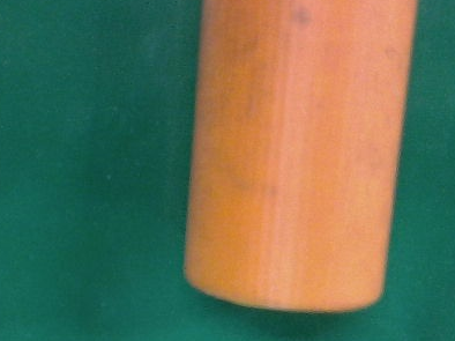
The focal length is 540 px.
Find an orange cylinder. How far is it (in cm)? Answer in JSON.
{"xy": [308, 26], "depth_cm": 11.1}
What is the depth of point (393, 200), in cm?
13.4
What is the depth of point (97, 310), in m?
0.140
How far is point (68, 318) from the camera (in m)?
0.139
